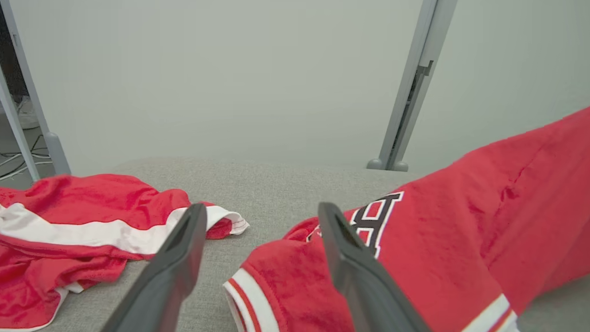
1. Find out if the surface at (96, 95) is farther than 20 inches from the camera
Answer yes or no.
yes
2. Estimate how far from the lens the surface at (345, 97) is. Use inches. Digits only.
28.6
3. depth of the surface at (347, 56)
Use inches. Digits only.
27.0
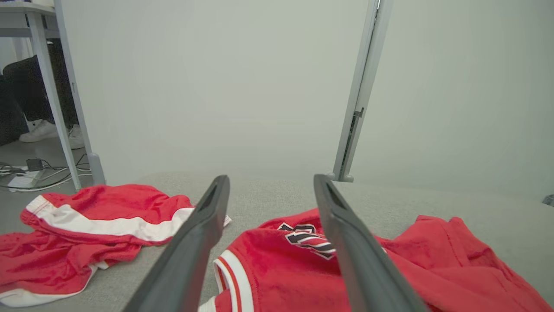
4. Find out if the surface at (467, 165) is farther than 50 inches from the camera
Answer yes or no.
no
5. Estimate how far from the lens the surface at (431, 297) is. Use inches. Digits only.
7.3
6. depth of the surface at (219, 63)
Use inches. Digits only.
26.7
